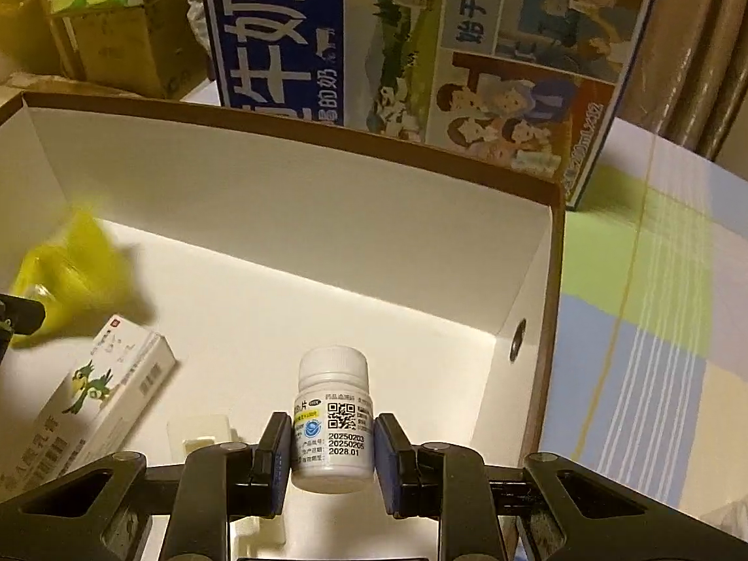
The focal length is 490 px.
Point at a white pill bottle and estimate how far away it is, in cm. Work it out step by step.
Pixel: (335, 405)
Opposite edges: (293, 419), (371, 419)
Apparent size = 371 - 293 = 78 px
True size: about 2.1 cm
Depth = focal length * true size / apparent size = 490 * 2.1 / 78 = 13.2 cm
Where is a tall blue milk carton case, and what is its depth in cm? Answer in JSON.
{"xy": [473, 19], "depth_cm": 24.9}
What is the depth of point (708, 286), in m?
0.307
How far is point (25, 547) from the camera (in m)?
0.053
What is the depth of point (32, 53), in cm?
115.2
